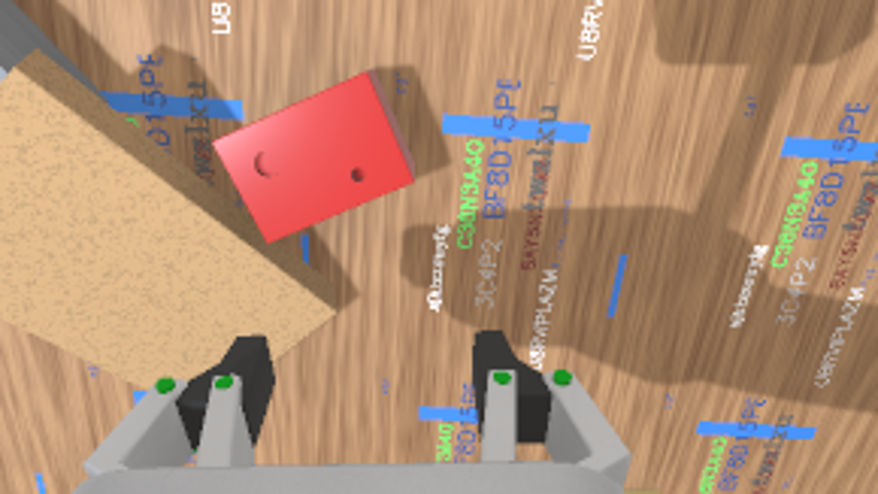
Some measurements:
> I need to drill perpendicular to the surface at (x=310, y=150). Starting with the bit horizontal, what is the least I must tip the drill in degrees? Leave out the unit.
90
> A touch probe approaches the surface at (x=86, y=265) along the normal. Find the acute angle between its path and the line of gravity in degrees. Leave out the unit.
20
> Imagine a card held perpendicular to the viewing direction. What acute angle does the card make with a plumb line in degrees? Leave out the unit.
70
